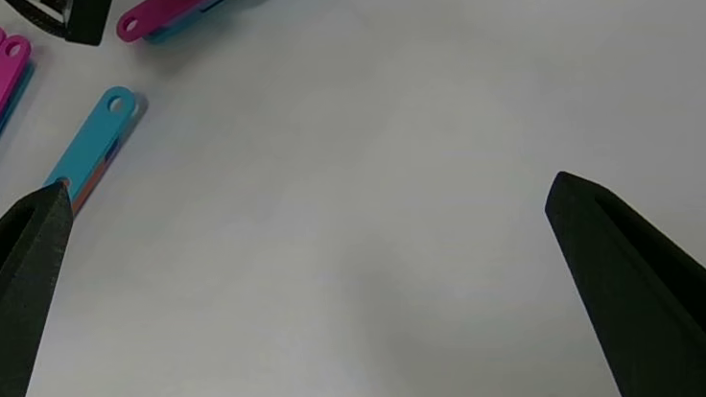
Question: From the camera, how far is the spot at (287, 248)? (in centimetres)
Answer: 28.4cm

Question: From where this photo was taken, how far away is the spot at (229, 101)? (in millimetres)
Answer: 316mm

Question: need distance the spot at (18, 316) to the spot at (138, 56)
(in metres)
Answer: 0.271m

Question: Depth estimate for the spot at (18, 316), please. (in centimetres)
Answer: 9.0cm

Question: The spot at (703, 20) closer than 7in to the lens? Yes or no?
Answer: No

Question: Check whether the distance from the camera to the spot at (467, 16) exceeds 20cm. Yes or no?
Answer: Yes

